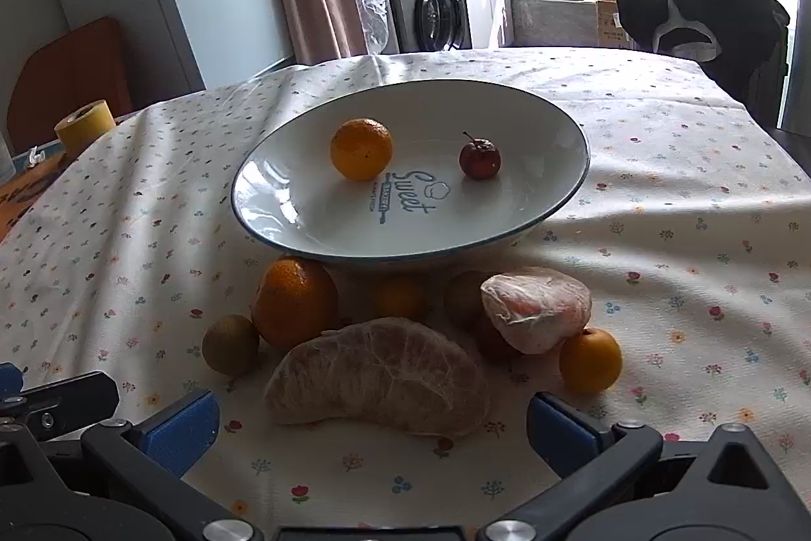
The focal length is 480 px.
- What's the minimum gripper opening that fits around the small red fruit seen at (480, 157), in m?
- 0.025 metres.
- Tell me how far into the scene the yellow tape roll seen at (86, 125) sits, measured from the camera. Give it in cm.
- 50.3 centimetres.
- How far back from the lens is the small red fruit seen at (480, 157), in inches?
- 10.7 inches.
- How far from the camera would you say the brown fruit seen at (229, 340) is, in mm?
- 202 millimetres.
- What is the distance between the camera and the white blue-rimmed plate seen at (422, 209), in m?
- 0.270 metres.
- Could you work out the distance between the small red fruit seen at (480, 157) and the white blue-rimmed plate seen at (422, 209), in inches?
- 1.9 inches.
